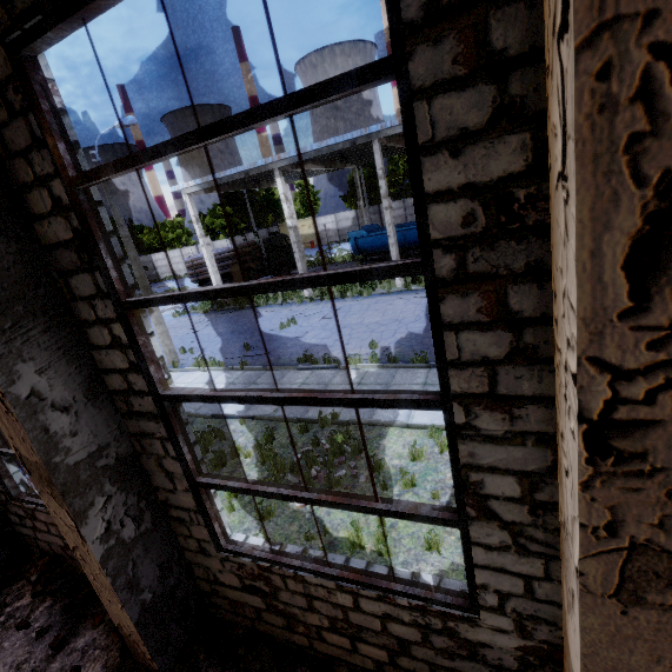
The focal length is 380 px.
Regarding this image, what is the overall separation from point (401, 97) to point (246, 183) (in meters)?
30.9

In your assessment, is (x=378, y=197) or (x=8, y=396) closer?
(x=8, y=396)

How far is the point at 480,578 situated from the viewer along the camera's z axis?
9.97 ft

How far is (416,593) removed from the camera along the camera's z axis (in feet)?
11.4

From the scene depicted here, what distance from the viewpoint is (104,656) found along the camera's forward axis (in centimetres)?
491

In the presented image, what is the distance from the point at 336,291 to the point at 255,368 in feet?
35.0

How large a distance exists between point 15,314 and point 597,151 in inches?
165

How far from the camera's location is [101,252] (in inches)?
129

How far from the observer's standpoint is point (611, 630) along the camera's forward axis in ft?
5.79

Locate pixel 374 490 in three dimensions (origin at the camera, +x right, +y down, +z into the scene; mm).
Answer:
(749, 2959, 7316)

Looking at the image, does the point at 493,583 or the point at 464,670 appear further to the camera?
the point at 464,670

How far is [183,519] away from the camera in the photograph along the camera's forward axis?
4.47m

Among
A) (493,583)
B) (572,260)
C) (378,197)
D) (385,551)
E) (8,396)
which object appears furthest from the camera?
(378,197)

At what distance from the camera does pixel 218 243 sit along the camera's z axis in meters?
46.7

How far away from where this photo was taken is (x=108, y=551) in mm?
3935

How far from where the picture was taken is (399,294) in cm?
1947

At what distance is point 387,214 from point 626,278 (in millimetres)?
19880

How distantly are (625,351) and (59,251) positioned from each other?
4204mm

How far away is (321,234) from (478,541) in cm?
4980

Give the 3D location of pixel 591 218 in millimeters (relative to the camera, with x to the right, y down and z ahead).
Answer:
(802, -371, 1171)

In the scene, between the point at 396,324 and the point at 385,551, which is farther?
the point at 396,324

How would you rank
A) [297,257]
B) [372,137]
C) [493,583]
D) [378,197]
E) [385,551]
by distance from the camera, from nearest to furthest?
[493,583], [385,551], [372,137], [297,257], [378,197]

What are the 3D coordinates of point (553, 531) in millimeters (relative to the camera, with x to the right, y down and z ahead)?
(1496, 1339, 2611)
